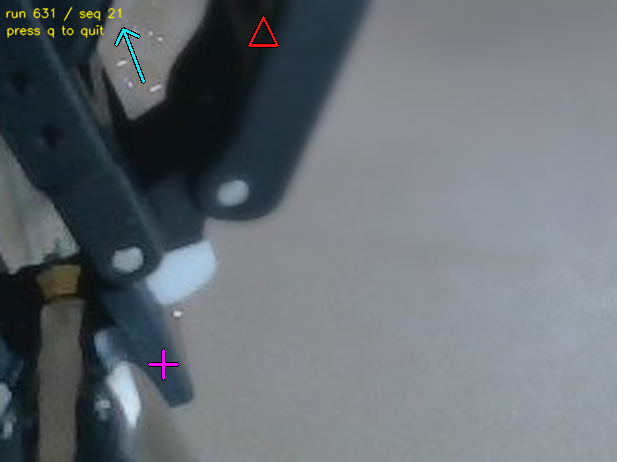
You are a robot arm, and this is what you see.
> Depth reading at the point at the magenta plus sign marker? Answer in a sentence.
The depth is 0.179 m.
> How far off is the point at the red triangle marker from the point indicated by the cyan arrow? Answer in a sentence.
It's about 0.187 m.
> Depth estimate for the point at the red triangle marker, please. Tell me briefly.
Roughly 0.138 m from the viewpoint.
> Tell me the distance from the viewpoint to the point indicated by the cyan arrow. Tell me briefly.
Estimated at 0.315 m.
